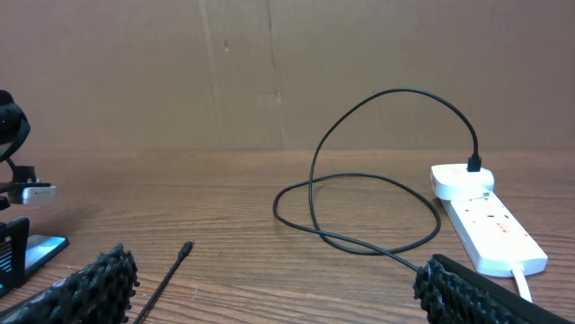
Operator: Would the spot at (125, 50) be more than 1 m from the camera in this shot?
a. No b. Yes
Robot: a. No
